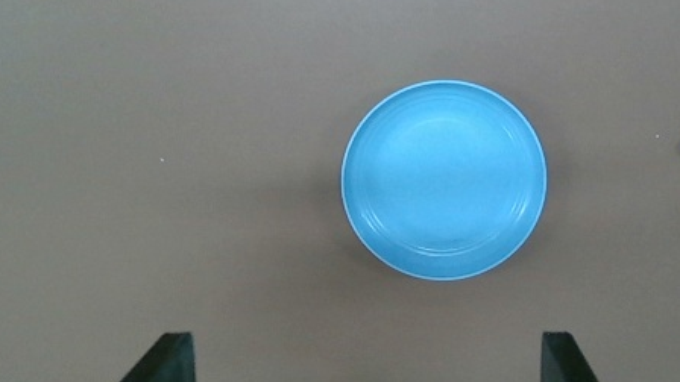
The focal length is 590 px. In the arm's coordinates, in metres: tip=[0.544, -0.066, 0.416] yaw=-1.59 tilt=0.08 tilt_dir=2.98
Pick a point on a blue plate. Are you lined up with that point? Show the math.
Blue plate: pixel (443, 169)
Spot straight below the gripper: (400, 118)
Error right in the image ~ 0.041 m
Error up in the image ~ -0.052 m
Image right, in the arm's axes = (cos(yaw), sin(yaw)) = (cos(-1.59), sin(-1.59)) = (-0.019, -1.000)
Image up, in the arm's axes = (-sin(yaw), cos(yaw)) = (1.000, -0.019)
Move = error right * image right + error up * image up = 0.041 * (-0.019, -1.000) + (-0.052) * (1.000, -0.019) = (-0.053, -0.040) m
New position = tip + move = (0.544, -0.066) + (-0.053, -0.040) = (0.491, -0.106) m
Length of the move = sqrt((-0.053)**2 + (-0.040)**2) = 0.066 m
Lined up (within 0.02 m)? 0.066 >= 0.02, so no
